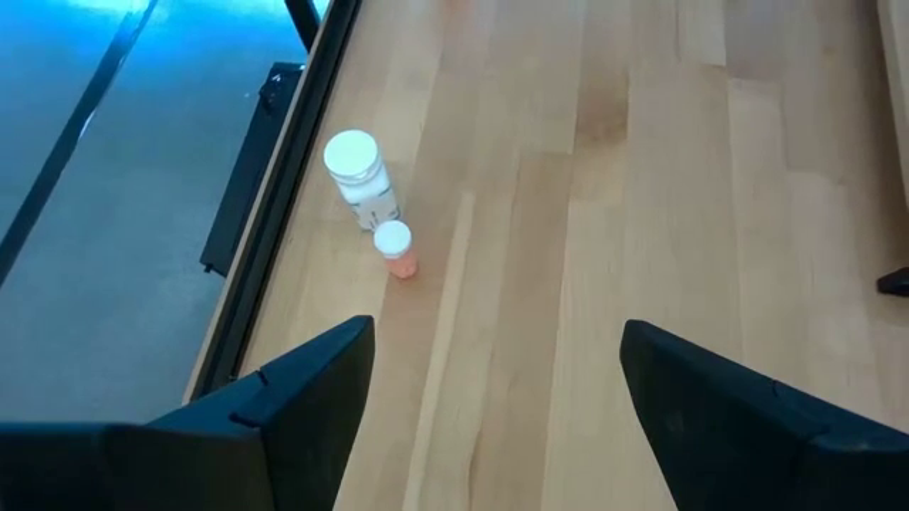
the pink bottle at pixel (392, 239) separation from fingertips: 0.228 m
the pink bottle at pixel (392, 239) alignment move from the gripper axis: left: 0.058 m and down: 0.042 m
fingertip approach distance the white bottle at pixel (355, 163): 0.234 m
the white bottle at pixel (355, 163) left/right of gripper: left
